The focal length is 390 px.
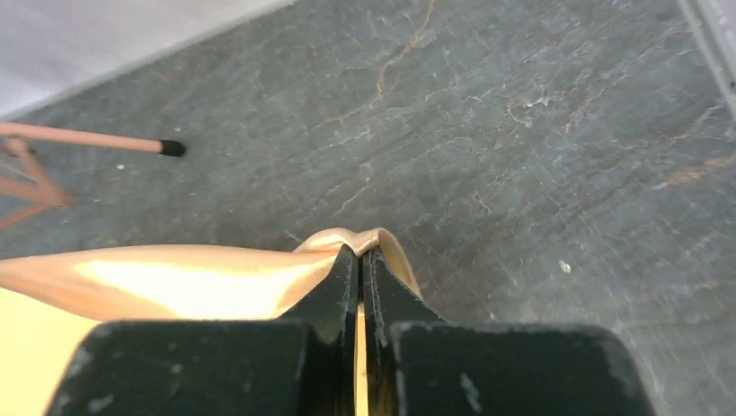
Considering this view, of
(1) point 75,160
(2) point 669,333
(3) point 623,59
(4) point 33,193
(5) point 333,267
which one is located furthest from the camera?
(1) point 75,160

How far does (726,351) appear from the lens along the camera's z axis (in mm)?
271

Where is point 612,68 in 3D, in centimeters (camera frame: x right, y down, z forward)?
(21.6, -12.3, 34.2)

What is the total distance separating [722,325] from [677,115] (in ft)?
0.541

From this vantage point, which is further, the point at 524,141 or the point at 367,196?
the point at 367,196

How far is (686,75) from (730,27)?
50 mm

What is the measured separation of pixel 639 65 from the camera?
335 mm

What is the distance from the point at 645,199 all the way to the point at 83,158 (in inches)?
26.31

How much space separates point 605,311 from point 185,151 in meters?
0.474

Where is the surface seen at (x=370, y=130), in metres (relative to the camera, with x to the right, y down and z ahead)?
(0.003, -0.080, 0.404)

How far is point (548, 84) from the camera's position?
0.356m

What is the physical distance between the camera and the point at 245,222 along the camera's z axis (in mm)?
425

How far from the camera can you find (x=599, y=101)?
13.33 inches

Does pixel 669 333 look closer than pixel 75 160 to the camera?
Yes

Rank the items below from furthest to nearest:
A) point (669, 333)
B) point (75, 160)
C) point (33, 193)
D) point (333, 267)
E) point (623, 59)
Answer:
point (75, 160) > point (33, 193) > point (623, 59) > point (669, 333) > point (333, 267)

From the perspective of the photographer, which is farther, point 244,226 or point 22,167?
point 22,167

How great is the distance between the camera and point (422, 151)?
1.246 ft

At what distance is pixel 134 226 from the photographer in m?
0.477

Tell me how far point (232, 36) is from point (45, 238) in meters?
0.377

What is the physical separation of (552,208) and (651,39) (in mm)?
173

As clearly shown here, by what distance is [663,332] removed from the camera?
0.284 meters

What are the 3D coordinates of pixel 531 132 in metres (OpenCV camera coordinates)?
(0.148, -0.068, 0.351)

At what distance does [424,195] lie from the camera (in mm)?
368
